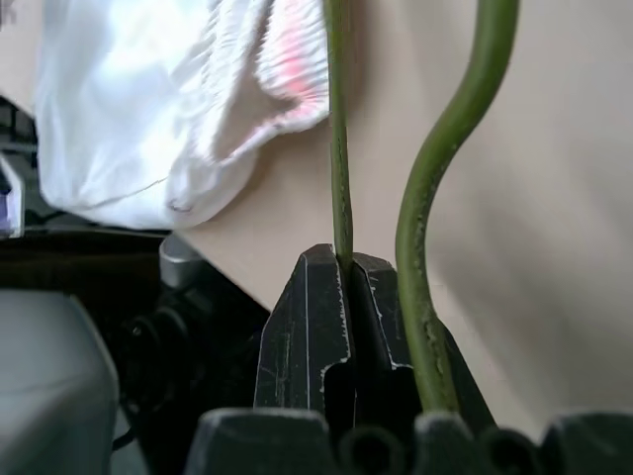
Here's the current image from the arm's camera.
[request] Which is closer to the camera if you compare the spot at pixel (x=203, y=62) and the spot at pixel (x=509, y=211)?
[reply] spot at pixel (x=509, y=211)
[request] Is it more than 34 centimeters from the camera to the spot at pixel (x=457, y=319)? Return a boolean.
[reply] false
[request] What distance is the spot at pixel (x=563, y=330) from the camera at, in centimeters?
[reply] 11.6
